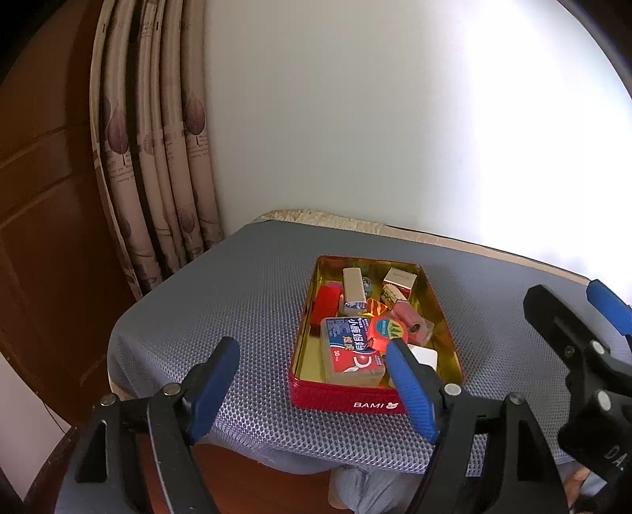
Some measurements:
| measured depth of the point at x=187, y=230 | 31.5 inches. |
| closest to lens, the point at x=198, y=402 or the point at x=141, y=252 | The point at x=198, y=402. |
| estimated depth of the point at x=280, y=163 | 27.9 inches. |
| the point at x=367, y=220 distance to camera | 28.1 inches. |
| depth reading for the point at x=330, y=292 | 13.4 inches. |
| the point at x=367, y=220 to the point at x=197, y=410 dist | 27.8 inches. |
